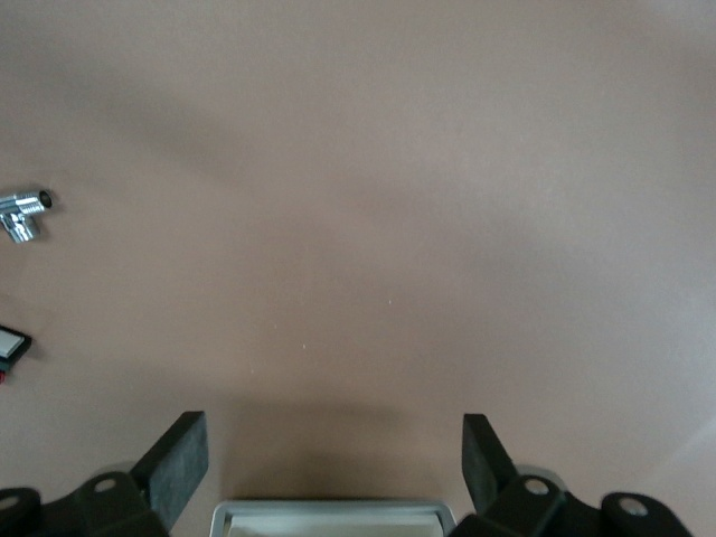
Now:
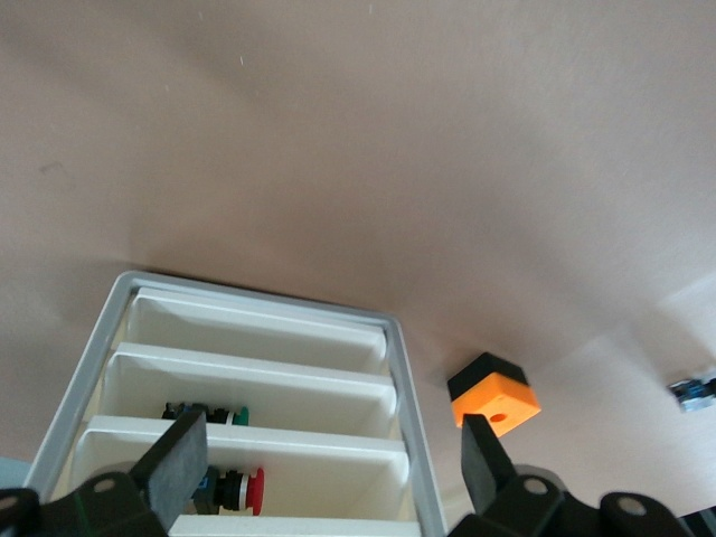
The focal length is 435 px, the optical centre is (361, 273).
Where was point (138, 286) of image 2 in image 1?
[231, 514]
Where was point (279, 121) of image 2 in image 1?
[333, 377]
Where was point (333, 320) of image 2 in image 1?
[393, 515]
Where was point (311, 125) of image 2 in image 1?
[357, 376]
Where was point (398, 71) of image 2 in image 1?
[415, 332]
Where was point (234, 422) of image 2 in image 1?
out of view
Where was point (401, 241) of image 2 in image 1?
[438, 440]
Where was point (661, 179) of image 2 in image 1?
[635, 360]
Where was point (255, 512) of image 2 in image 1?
out of view
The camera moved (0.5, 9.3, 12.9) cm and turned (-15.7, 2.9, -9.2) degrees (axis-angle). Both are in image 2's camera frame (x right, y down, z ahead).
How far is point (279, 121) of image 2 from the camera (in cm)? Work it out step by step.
In image 1: (333, 377)
Lens distortion: small
Corrected for the turn = (333, 377) rotated by (15.7, -2.9, 9.2) degrees = (305, 249)
Disparity in y = 249 - 121 = 128 px
Pixels from centre = 249 - 273 = -24 px
Depth = (focal length * move down - pixels from centre * move ahead) / disparity = (435 * 9.3 - (-24) * 12.9) / 128 = (4045.5 - (-309.6)) / 128 = 4355.1 / 128 = 34.0 cm
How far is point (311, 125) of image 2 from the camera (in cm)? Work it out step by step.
In image 1: (357, 376)
Lens distortion: small
Corrected for the turn = (357, 376) rotated by (15.7, -2.9, 9.2) degrees = (329, 252)
Disparity in y = 252 - 125 = 127 px
Pixels from centre = 252 - 273 = -21 px
Depth = (focal length * move down - pixels from centre * move ahead) / disparity = (435 * 9.3 - (-21) * 12.9) / 127 = (4045.5 - (-270.9)) / 127 = 4316.4 / 127 = 34.0 cm
